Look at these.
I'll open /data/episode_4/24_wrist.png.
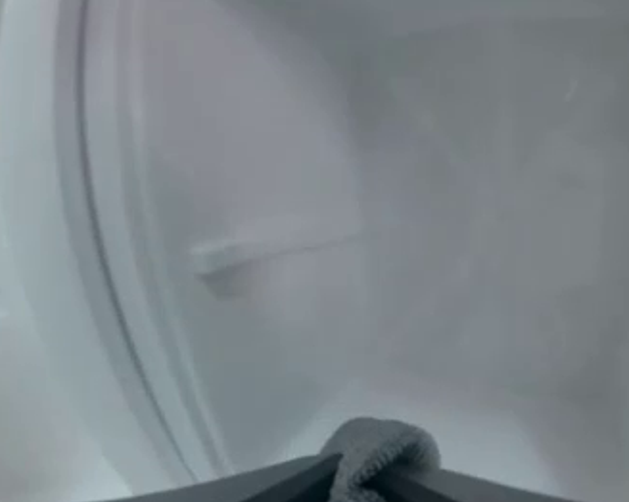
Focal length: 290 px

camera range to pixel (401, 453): 3 in
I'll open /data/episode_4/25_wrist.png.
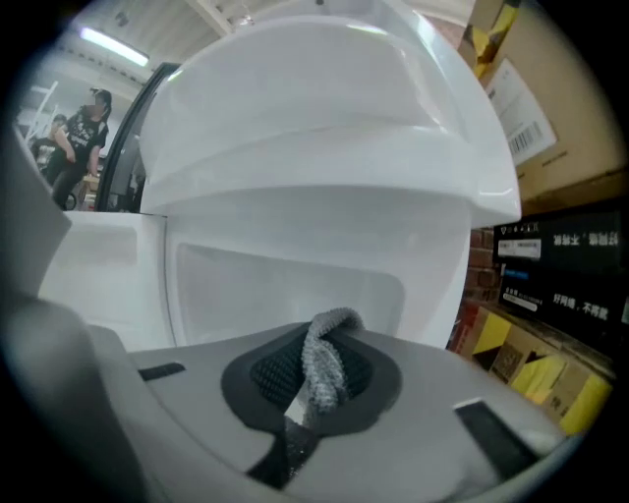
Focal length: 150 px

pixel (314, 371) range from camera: 3 in
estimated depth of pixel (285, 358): 3 in
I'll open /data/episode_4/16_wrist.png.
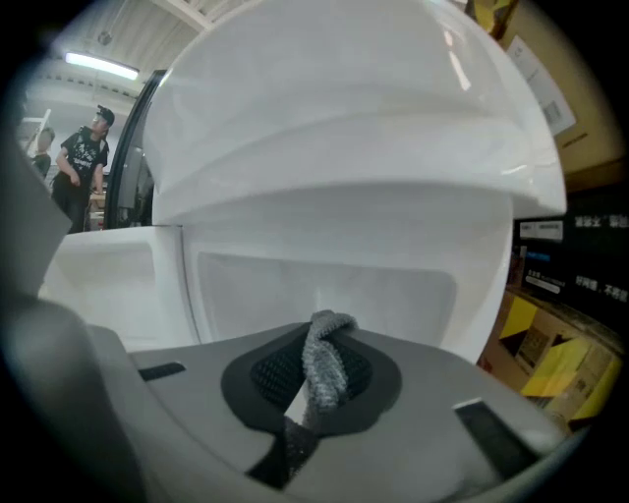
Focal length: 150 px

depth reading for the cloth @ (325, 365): 3 in
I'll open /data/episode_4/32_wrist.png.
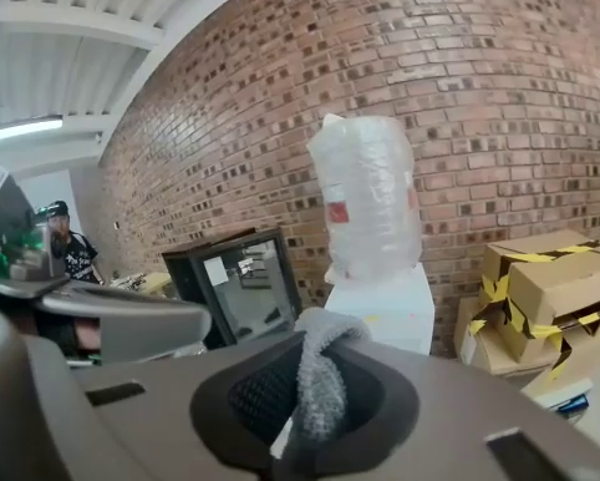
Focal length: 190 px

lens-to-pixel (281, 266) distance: 32 in
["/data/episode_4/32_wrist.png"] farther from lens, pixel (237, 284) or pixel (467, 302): pixel (237, 284)
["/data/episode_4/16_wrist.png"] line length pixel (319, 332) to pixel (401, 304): 3 in
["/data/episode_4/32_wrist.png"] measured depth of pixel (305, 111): 27 in
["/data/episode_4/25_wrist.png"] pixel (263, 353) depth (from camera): 2 in
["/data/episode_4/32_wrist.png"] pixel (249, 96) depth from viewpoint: 30 in
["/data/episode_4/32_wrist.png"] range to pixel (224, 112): 33 in
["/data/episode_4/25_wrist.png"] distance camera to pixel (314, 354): 3 in
